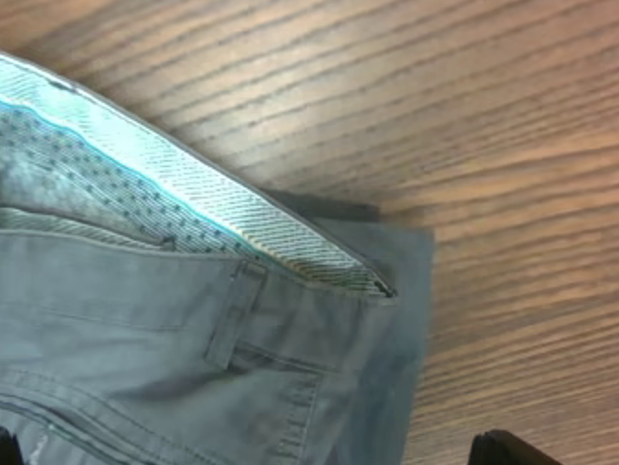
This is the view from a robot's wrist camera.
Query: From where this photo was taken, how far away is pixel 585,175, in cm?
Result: 28.2 centimeters.
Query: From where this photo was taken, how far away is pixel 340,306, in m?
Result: 0.278 meters.
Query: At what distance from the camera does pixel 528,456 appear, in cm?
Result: 8.3 centimeters.
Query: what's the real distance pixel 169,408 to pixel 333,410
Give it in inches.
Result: 3.0 inches.
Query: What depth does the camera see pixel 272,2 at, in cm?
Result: 26.9 centimeters.
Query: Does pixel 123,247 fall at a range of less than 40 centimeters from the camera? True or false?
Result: True.
